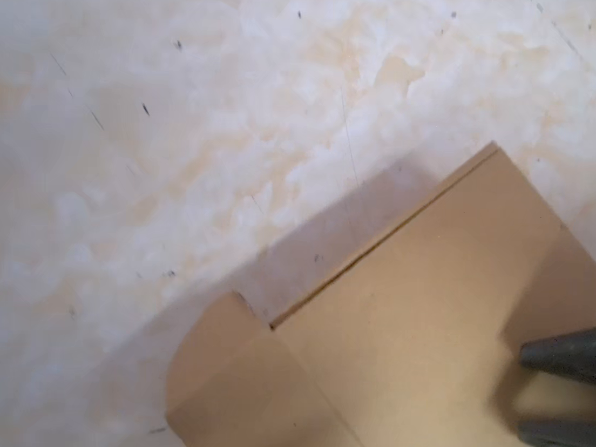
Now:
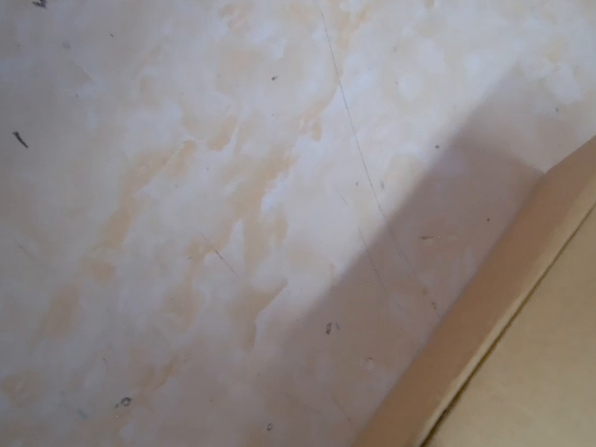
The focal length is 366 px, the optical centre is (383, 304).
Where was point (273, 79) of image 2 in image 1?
[306, 112]
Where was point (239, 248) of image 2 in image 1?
[267, 198]
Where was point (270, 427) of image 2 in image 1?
[264, 311]
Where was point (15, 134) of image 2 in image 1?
[144, 106]
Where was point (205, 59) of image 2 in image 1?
[268, 93]
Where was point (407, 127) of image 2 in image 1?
[383, 154]
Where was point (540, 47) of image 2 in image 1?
[466, 130]
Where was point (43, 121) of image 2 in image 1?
[163, 103]
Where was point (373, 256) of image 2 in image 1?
[351, 221]
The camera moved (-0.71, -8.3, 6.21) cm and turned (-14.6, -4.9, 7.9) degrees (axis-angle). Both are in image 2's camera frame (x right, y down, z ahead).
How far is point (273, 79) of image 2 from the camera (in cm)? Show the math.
In image 1: (306, 112)
Lens distortion: small, but non-square pixels can throw off triangulation
Depth ~ 14.1 cm
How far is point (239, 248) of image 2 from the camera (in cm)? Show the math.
In image 1: (267, 198)
Lens distortion: small, but non-square pixels can throw off triangulation
Depth ~ 13.9 cm
